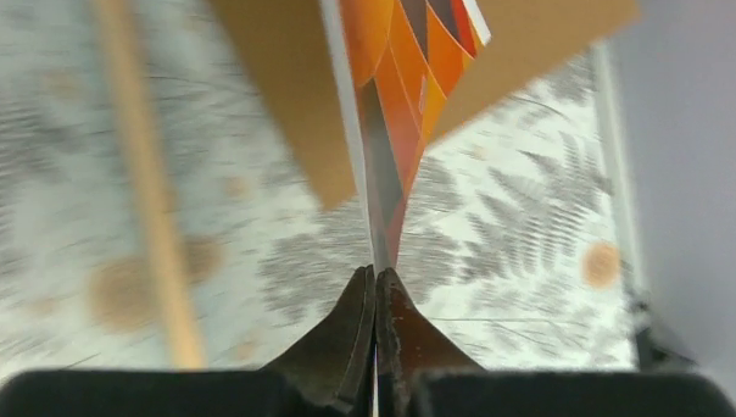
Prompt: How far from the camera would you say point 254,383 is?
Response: 3.4 cm

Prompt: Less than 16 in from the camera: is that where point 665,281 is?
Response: no

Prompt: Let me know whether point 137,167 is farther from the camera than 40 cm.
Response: no

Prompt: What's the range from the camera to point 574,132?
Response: 41.7 cm

